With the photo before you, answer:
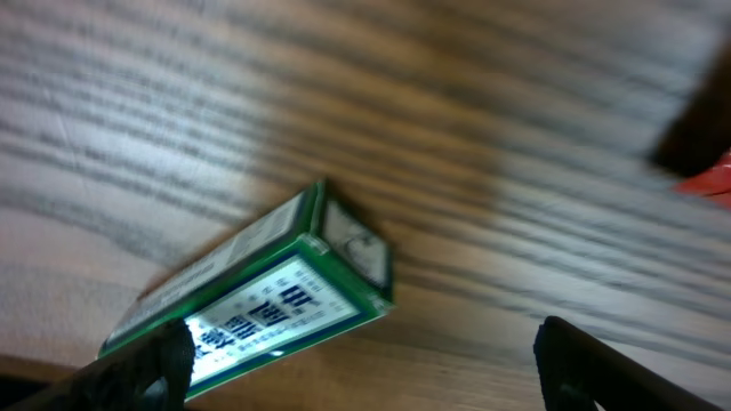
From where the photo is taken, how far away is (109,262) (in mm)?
126

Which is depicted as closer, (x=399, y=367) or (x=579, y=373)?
(x=579, y=373)

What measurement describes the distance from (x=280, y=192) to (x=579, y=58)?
81 mm

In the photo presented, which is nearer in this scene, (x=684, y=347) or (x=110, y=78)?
(x=110, y=78)

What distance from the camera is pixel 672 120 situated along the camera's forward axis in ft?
0.29

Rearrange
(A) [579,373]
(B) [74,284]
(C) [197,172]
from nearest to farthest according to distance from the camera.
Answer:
(A) [579,373] → (C) [197,172] → (B) [74,284]

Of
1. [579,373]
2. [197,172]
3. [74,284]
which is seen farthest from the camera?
[74,284]

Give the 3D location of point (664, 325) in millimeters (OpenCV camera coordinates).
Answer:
(104, 42, 128)

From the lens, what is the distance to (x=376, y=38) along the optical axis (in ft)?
0.27

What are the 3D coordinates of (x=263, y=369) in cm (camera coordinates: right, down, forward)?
(-4.4, 6.8, 15.5)

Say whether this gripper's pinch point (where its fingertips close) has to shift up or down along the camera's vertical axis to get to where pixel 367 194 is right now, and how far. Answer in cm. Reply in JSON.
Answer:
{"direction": "up", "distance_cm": 3.7}

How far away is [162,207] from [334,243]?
0.06 m

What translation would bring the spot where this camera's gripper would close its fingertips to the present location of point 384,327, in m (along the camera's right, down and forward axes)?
(0.007, 0.010, 0.041)

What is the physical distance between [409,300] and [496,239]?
3.7cm

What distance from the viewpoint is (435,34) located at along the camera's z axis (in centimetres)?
8.0

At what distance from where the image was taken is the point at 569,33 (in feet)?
0.26

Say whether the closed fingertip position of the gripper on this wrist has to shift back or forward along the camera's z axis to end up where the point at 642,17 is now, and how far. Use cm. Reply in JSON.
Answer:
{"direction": "back", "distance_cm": 1.8}

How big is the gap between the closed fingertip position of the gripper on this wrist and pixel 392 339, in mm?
48

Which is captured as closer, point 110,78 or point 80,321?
point 110,78

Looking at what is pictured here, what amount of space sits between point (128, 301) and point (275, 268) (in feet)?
0.29

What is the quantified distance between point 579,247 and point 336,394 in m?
0.12

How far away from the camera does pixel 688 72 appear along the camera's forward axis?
82mm

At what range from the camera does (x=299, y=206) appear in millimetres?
94

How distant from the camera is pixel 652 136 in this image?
0.297 ft

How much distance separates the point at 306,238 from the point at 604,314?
10.9 centimetres

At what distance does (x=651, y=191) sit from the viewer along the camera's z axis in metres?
0.10

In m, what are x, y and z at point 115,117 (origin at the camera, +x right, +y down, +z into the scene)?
(-0.065, -0.023, 0.096)
